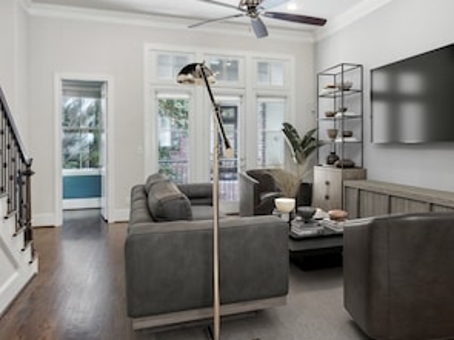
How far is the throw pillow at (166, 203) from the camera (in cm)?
271.5
